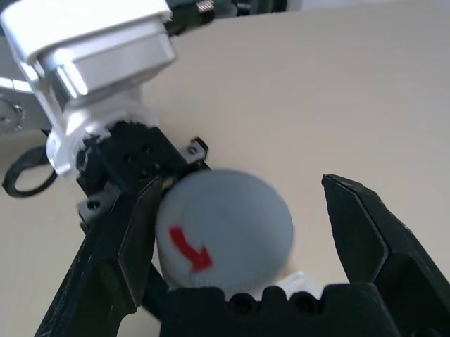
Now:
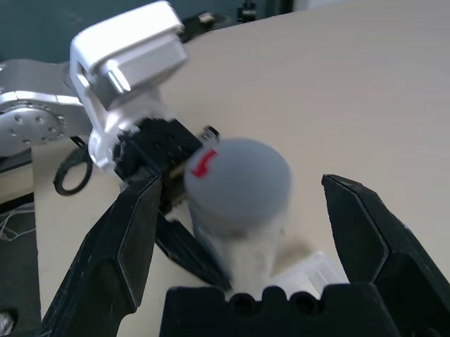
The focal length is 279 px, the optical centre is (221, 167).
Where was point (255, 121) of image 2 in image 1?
[244, 121]
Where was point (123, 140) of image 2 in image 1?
[89, 146]
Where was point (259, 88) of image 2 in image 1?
[251, 87]
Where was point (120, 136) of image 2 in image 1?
[85, 141]
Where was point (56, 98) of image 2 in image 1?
[12, 83]
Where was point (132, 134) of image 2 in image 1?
[101, 140]
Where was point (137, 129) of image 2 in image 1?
[108, 134]
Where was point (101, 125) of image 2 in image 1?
[60, 126]
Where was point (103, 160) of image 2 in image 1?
[64, 165]
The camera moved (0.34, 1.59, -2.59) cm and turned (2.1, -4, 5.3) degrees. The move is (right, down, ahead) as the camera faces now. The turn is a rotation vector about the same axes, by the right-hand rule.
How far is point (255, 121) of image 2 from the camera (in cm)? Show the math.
Same point in image 1: (244, 121)
Lens distortion: small
Without the rotation = (244, 121) rotated by (-2.1, 4, -5.3) degrees = (260, 128)
Parallax in y = 128 - 121 = 7 px, too small to triangulate
Depth by eye ≈ 45.2 cm
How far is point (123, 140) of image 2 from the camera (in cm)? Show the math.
Same point in image 1: (89, 146)
Lens distortion: small
Without the rotation = (89, 146) rotated by (-2.1, 4, -5.3) degrees = (111, 168)
Parallax in y = 168 - 140 = 28 px
Pixels from centre = 168 - 167 = 1 px
Depth = (focal length × move down - pixels from centre × move ahead) / parallax = (279 × 1.59 - 1 × (-2.59)) / 28 = (443.61 - (-2.59)) / 28 = 446.2 / 28 = 15.9 cm
